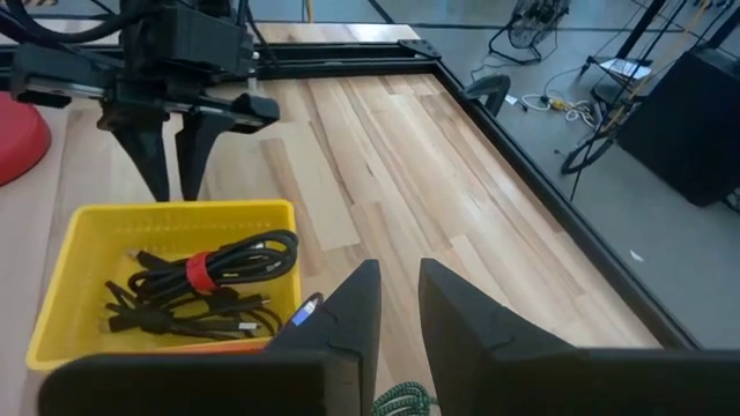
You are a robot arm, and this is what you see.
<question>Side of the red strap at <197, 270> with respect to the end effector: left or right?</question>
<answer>left</answer>
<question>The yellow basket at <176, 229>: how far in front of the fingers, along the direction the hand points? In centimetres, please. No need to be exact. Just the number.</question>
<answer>18</answer>
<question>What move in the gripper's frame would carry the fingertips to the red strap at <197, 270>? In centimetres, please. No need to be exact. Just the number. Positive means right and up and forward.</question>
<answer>[-13, -7, 13]</answer>
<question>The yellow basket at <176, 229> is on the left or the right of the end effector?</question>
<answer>left</answer>
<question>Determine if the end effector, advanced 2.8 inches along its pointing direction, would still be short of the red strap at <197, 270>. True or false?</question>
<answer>true</answer>
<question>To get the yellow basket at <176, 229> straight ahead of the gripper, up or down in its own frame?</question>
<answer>down</answer>
